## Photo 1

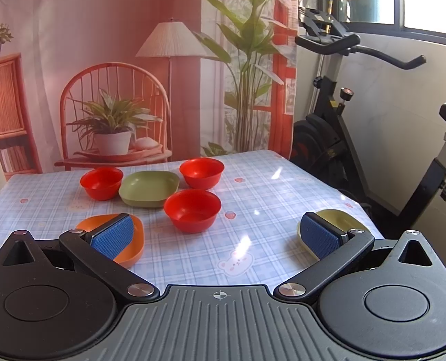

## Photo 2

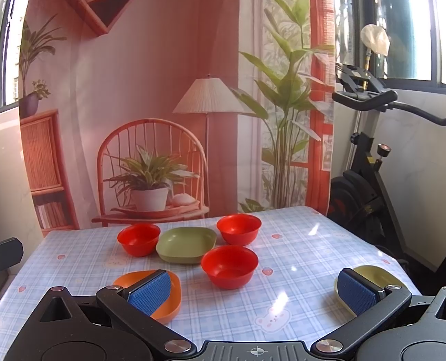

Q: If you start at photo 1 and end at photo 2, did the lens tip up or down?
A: up
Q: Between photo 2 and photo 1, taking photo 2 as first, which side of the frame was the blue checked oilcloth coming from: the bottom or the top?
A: the bottom
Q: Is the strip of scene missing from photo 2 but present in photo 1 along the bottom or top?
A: bottom
